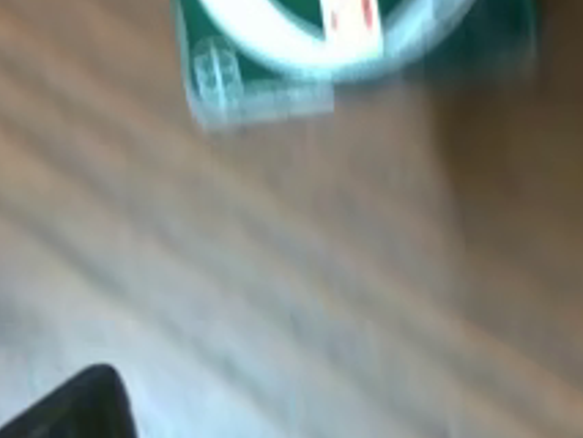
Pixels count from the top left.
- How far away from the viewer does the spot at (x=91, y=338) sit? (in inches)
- ~7.5in.
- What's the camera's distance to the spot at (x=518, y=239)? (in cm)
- ~17.3cm.
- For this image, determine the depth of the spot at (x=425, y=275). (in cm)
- ~17.7cm.
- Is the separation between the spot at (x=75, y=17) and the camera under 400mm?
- Yes.
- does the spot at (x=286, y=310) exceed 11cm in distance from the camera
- Yes.
